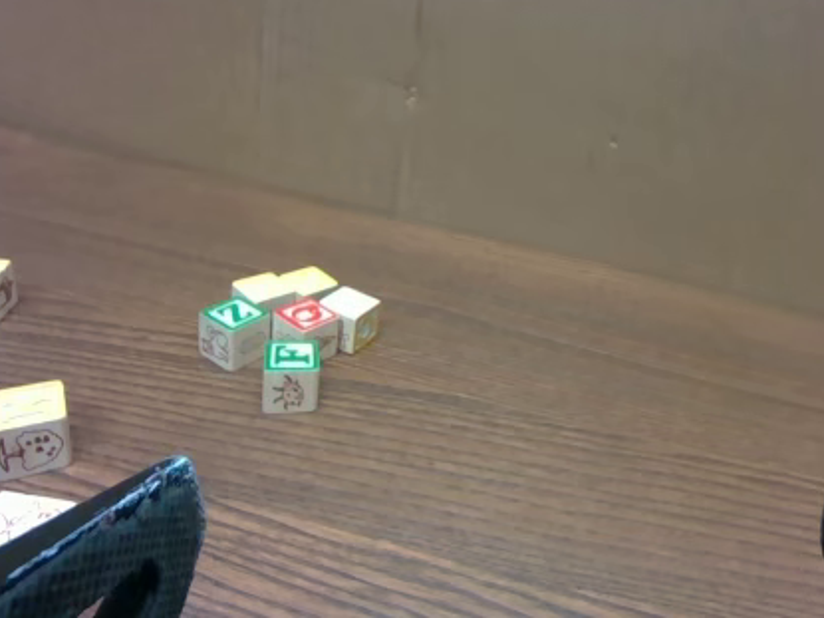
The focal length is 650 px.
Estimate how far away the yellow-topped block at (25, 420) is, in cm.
30.7
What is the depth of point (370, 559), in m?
0.296
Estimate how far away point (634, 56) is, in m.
0.560
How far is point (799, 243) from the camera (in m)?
0.600
